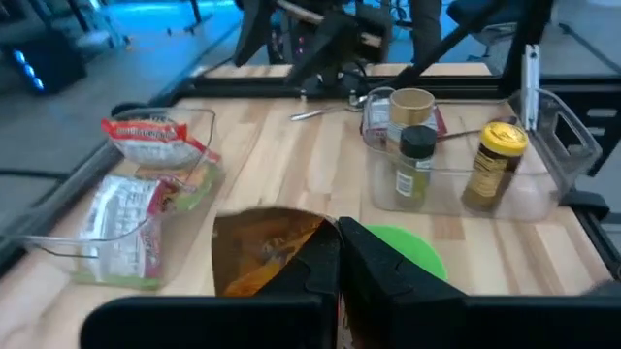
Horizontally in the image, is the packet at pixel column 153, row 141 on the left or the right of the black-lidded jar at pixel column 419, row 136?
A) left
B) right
A)

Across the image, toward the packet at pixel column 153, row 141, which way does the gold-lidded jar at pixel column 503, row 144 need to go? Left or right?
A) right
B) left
B)

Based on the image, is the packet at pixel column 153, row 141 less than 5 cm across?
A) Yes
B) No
B)

